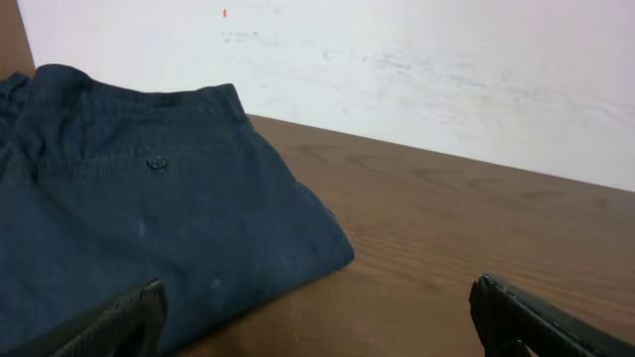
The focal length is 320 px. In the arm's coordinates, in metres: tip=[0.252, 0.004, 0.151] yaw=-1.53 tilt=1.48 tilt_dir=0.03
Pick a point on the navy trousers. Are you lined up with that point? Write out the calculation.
Navy trousers: pixel (149, 228)
Where the gripper would land if it went straight down: below the image
Error right in the image ≈ -0.101 m
Error up in the image ≈ 0.105 m
Image right, in the arm's axes = (cos(yaw), sin(yaw)) = (cos(-1.53), sin(-1.53)) = (0.041, -0.999)
Image up, in the arm's axes = (-sin(yaw), cos(yaw)) = (0.999, 0.041)
Move = error right · image right + error up · image up = -0.101 · (0.041, -0.999) + 0.105 · (0.999, 0.041) = (0.101, 0.105) m
Target = tip + move = (0.252, 0.004) + (0.101, 0.105) = (0.353, 0.109) m
Distance to move = √(0.101² + 0.105²) = 0.146 m
Lined up (within 0.02 m)? 0.146 ≥ 0.02, so no
